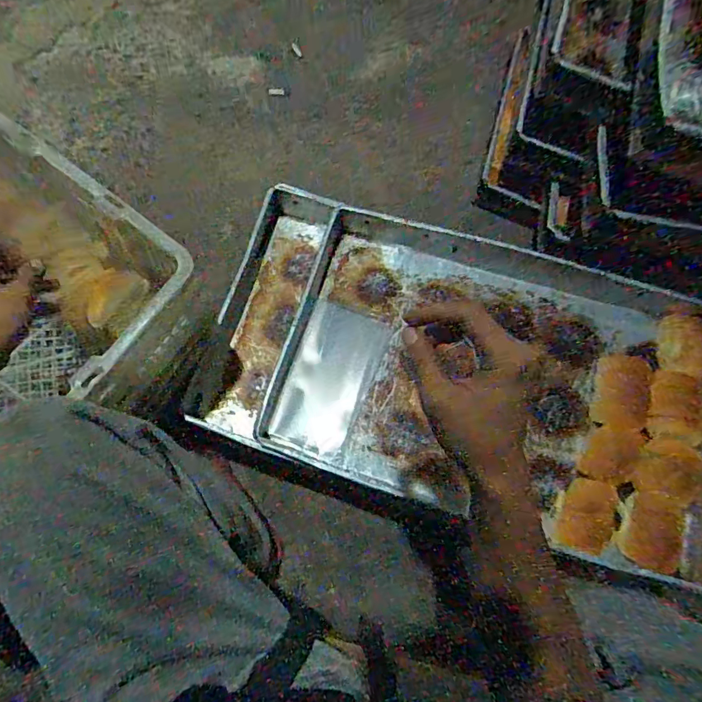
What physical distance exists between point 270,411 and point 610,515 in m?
0.49

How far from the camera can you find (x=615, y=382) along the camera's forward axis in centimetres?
71.6

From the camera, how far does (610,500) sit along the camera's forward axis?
2.098ft

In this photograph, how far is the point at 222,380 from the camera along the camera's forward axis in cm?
66.5

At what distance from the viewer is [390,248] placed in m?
0.78

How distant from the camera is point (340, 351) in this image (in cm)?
70.7

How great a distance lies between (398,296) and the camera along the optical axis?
74.6 centimetres

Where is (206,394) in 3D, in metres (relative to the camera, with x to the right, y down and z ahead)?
(-0.216, 0.065, 0.648)

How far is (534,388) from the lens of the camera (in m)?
0.73

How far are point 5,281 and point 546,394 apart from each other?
0.71 metres

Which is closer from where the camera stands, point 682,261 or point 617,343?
point 682,261

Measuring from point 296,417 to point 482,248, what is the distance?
0.40 meters

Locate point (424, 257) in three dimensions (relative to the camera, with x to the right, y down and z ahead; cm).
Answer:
(11.9, -15.3, 77.0)

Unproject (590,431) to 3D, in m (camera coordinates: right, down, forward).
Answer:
(0.353, 0.122, 0.689)

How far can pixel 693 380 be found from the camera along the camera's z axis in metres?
0.68

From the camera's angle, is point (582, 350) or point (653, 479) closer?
point (653, 479)

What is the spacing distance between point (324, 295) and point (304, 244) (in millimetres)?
102

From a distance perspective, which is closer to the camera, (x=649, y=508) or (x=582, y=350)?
(x=649, y=508)

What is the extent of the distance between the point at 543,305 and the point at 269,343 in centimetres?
44.5

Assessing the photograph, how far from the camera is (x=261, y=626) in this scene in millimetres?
383

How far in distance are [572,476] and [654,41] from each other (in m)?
0.55
